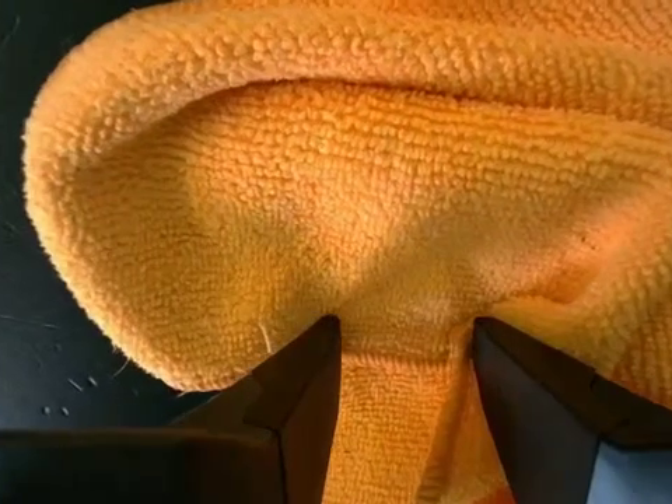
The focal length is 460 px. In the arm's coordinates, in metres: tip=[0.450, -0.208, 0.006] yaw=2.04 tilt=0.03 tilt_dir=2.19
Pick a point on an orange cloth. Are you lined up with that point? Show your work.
Orange cloth: at (398, 266)
Spot straight below the gripper: (409, 335)
Gap right in the picture ≈ -0.003 m
Gap up in the picture ≈ 0.020 m
Picture right, in the arm's axes = (cos(yaw), sin(yaw)) = (cos(2.04), sin(2.04)) = (-0.452, 0.892)
Picture up, in the arm's axes = (-sin(yaw), cos(yaw)) = (-0.892, -0.452)
Move = gap right × picture right + gap up × picture up = -0.003 × (-0.452, 0.892) + 0.020 × (-0.892, -0.452) = (-0.016, -0.012) m
Target = tip + move = (0.450, -0.208) + (-0.016, -0.012) = (0.434, -0.220) m
Length of the move = √((-0.016)² + (-0.012)²) = 0.02000 m
Lined up (within 0.02 m)? 0.02000 ≥ 0.02, so no
